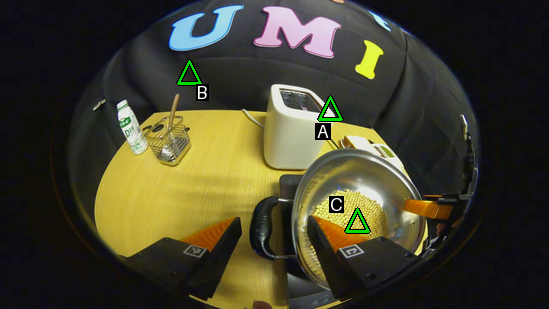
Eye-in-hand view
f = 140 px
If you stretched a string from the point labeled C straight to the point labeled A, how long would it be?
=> 0.627 metres
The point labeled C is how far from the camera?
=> 0.184 metres
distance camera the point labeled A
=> 0.631 metres
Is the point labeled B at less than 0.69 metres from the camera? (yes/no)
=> yes
